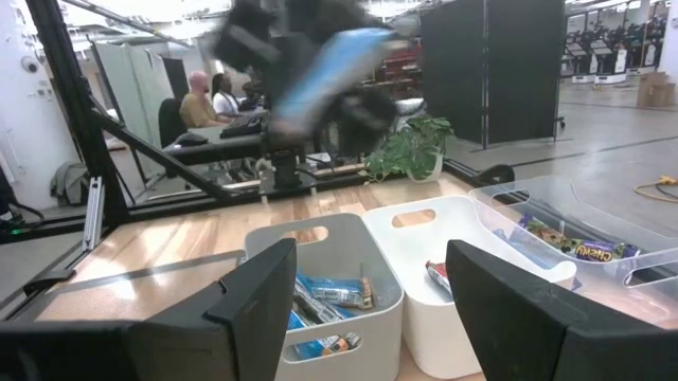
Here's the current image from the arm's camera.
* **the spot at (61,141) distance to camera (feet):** 10.7
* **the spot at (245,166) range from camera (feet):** 4.0
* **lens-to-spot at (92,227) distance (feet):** 2.1
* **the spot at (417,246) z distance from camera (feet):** 1.5
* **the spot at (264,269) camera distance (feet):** 0.3
